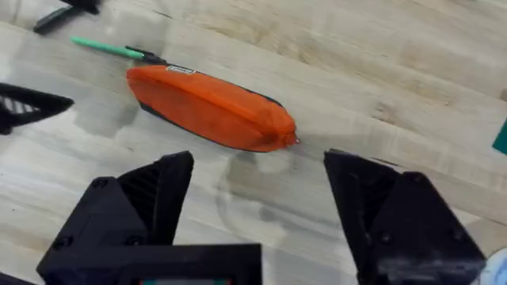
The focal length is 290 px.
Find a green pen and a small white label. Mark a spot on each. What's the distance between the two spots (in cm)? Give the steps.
Green pen: pixel (127, 51), depth ≈ 43.3 cm
Small white label: pixel (173, 68), depth ≈ 38.9 cm
Difference in the image plane ≈ 8.8 cm
Depth difference = 43.3 - 38.9 = 4.4 cm
Straight-line distance = sqrt(difference in the image plane^2 + depth difference^2) = sqrt(8.8^2 + 4.4^2) = 9.8 cm
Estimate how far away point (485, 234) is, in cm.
44.5
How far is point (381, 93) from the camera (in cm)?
44.5
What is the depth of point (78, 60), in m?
0.440
